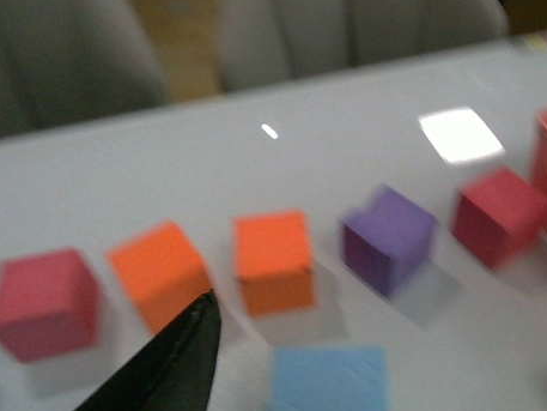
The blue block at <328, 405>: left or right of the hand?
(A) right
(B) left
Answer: B
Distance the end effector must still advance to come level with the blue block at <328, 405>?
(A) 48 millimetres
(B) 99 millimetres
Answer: B
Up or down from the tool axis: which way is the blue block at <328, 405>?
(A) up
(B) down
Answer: B
